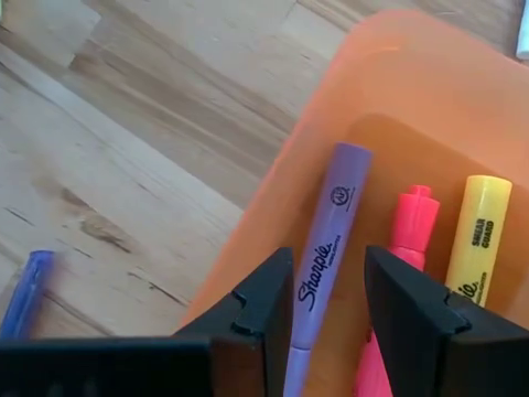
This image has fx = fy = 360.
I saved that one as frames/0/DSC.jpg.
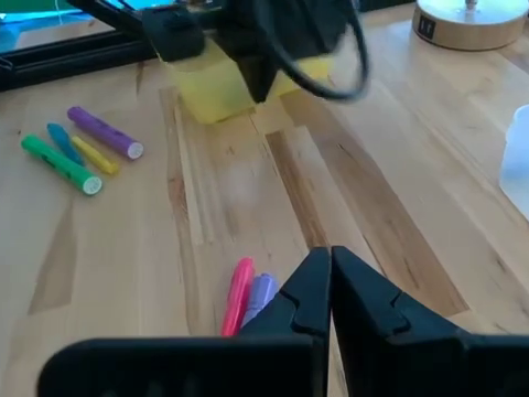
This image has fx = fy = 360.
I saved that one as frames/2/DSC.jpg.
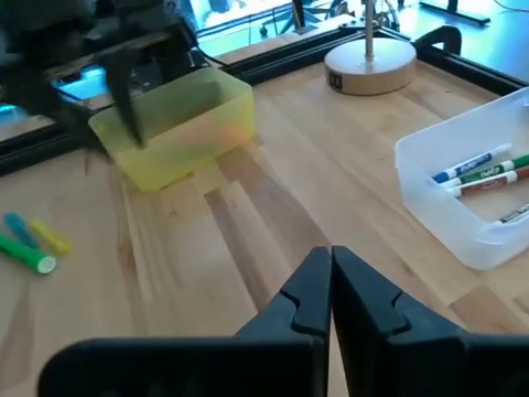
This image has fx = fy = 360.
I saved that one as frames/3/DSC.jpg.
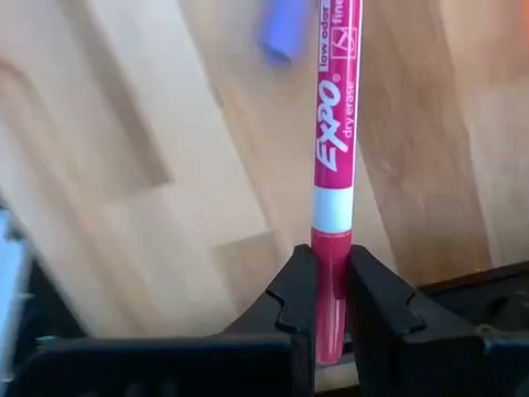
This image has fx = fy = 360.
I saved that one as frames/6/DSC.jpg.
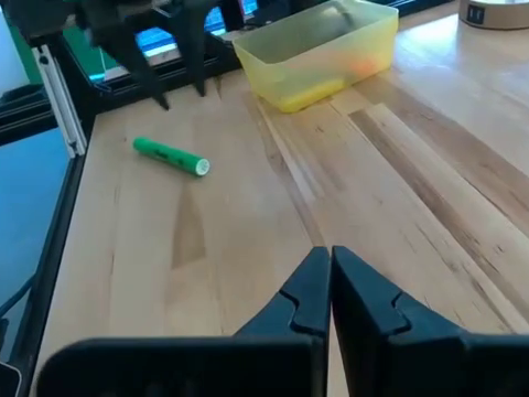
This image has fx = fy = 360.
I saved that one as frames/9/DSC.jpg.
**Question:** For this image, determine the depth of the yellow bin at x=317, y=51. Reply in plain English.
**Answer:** 391 mm, roughly.

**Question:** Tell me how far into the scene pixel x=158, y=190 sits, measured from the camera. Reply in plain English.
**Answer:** It's roughly 388 mm from the lens.

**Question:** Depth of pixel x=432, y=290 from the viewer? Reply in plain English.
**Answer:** The camera is 227 mm from pixel x=432, y=290.

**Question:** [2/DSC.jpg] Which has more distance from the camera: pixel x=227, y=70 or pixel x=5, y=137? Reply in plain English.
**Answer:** My answer is pixel x=5, y=137.

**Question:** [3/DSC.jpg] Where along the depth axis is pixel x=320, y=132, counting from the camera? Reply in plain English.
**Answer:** Close to 469 mm.

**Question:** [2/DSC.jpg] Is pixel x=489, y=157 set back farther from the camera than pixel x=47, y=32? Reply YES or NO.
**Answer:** NO

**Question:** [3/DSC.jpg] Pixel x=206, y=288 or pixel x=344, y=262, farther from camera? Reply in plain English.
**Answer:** Pixel x=206, y=288 is farther.

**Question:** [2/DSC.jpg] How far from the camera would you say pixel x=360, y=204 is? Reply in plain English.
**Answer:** The depth is 297 mm.

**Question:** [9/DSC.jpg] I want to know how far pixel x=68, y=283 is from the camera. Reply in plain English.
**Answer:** 322 mm.

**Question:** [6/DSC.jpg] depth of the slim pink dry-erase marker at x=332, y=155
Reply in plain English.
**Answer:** I'd estimate 87 mm.

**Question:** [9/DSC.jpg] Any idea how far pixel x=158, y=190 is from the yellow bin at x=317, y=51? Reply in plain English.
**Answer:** It comes to 229 mm.

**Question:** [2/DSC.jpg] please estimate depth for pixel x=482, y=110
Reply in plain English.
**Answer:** It's about 350 mm away.

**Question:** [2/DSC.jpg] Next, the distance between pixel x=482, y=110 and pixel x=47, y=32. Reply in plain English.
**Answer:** Straight line: 657 mm.

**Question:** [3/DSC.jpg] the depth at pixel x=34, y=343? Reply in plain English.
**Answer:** Maybe 324 mm.

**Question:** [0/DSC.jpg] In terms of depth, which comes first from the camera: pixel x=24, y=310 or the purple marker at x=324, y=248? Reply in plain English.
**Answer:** That's the purple marker at x=324, y=248.

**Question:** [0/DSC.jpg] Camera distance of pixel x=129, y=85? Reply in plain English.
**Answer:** Maybe 199 mm.

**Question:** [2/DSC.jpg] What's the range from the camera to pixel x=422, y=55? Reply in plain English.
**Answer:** 431 mm, roughly.

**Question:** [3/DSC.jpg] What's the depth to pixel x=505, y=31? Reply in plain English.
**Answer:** Around 2525 mm.

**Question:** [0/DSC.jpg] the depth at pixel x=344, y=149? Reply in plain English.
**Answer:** 157 mm.

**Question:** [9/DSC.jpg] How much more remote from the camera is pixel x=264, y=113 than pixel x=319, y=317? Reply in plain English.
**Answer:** by 388 mm

